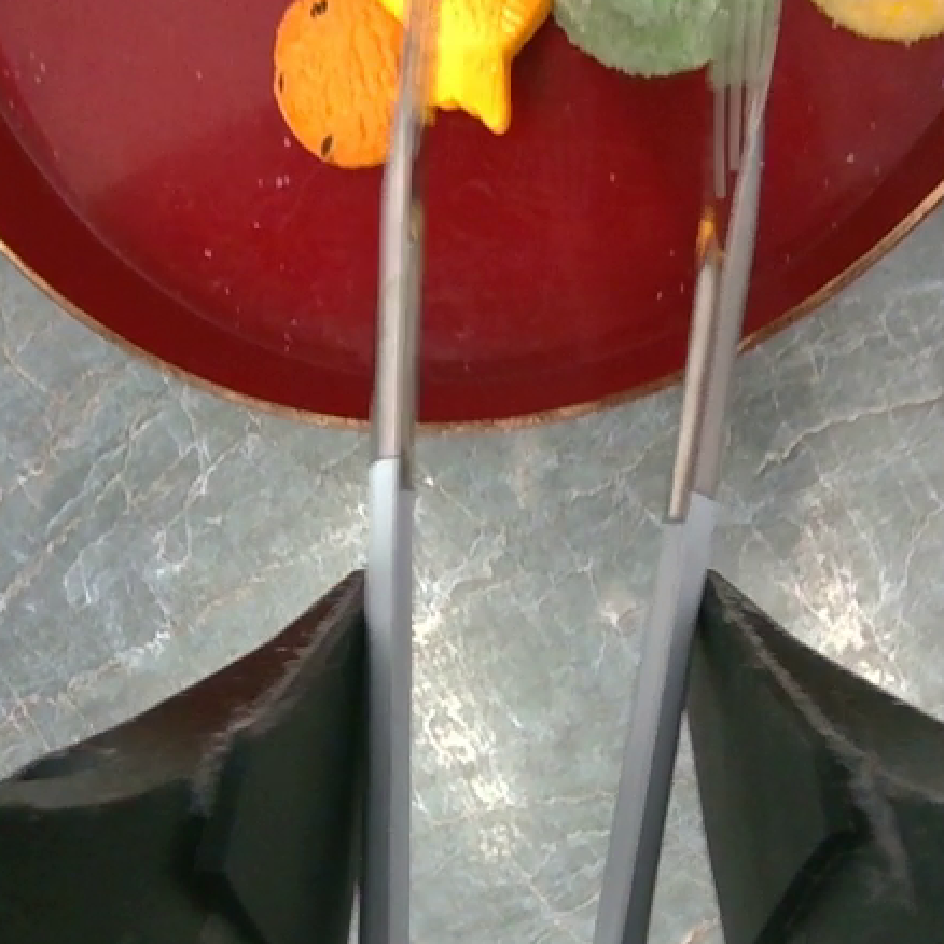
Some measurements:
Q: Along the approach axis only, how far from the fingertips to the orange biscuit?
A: 13.9 centimetres
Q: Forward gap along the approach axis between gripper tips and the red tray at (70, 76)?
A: 15.3 centimetres
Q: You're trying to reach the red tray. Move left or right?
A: left
